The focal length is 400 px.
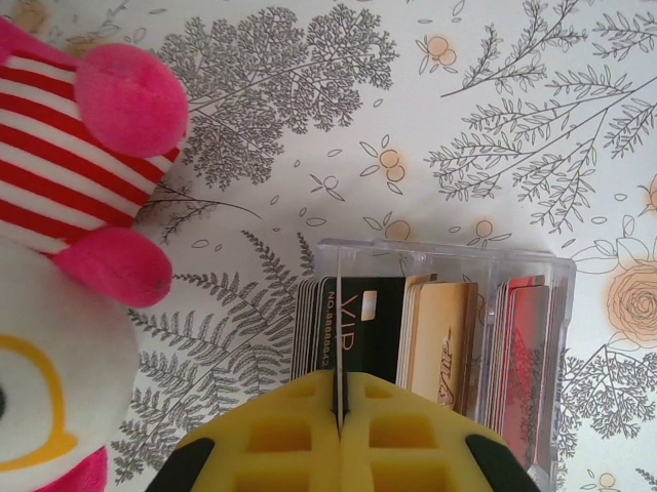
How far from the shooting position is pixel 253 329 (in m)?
0.20

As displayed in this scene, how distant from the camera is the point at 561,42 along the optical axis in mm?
198

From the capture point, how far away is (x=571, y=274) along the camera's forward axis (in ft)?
0.64

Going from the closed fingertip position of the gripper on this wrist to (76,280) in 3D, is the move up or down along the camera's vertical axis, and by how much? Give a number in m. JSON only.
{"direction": "up", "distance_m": 0.021}

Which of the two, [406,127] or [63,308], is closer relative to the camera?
[63,308]

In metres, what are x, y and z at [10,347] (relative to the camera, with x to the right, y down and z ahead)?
(-0.108, 0.034, 0.133)

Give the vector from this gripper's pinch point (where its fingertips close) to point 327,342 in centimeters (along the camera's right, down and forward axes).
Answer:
(-0.3, -0.4, 3.4)

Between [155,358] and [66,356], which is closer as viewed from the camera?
[66,356]

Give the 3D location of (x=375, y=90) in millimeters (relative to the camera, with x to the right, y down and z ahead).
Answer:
(22, -79, 201)

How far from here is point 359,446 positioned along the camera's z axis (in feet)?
0.20

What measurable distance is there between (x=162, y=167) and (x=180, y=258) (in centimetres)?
5.2

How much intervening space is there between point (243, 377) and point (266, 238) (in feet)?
0.24

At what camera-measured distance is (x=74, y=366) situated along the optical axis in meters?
0.14

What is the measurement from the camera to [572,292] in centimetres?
19.5

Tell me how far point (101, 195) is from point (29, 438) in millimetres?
89

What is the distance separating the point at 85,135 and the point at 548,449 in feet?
0.77

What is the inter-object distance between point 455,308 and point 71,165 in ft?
0.51

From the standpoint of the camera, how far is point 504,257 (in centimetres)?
17.2

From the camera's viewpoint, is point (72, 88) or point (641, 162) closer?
point (72, 88)

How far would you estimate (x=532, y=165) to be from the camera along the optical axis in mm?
199

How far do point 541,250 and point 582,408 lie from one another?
3.22 inches

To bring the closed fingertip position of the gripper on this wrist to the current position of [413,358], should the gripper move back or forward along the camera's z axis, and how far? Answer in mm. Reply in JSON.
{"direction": "forward", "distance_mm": 42}

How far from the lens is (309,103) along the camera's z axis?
0.662 ft

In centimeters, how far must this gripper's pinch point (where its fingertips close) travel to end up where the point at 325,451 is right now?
3.3

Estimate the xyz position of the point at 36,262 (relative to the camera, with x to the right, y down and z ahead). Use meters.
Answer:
(-0.106, 0.006, 0.142)
